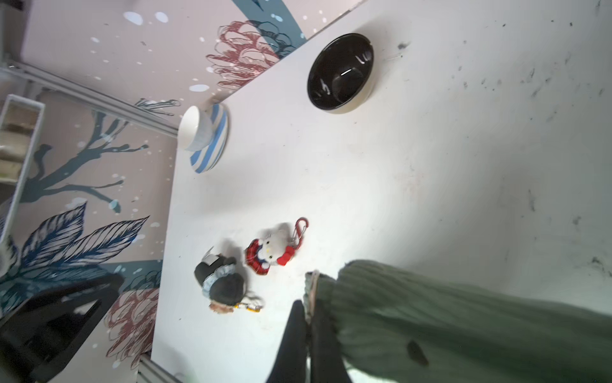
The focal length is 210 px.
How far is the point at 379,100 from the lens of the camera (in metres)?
0.34

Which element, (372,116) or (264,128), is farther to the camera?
(264,128)

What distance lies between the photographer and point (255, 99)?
547 millimetres

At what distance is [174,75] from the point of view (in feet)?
2.02

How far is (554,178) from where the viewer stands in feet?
0.70

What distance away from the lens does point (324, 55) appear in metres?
0.35

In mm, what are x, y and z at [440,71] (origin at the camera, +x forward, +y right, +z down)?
(295, 183, -151)

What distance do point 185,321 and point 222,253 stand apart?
0.729ft

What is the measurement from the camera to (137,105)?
726 mm

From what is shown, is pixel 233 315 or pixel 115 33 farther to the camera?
pixel 115 33

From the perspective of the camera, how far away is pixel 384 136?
0.33 meters

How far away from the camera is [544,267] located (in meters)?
0.21

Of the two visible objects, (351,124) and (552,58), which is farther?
(351,124)

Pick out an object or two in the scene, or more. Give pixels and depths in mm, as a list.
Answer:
- black bowl (341,72): 358 mm

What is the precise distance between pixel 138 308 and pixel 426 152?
917 mm

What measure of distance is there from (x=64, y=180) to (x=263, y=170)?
60.2cm

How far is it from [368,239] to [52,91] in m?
0.91

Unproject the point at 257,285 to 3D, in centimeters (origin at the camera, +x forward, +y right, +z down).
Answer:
(43.2, -9.9, 18.1)
